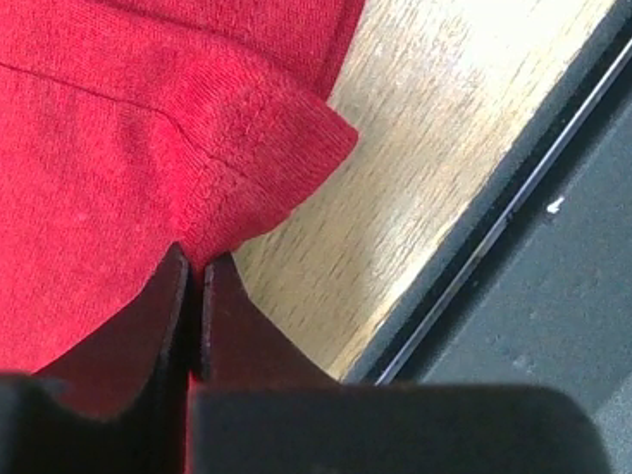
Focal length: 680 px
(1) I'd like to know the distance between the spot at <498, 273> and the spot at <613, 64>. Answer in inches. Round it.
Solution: 2
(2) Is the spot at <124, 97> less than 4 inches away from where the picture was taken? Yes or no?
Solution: no
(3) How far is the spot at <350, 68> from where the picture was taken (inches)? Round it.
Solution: 6
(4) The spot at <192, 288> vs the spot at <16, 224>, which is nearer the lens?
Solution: spot at <192, 288>
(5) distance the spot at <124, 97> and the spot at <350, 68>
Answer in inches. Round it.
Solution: 2
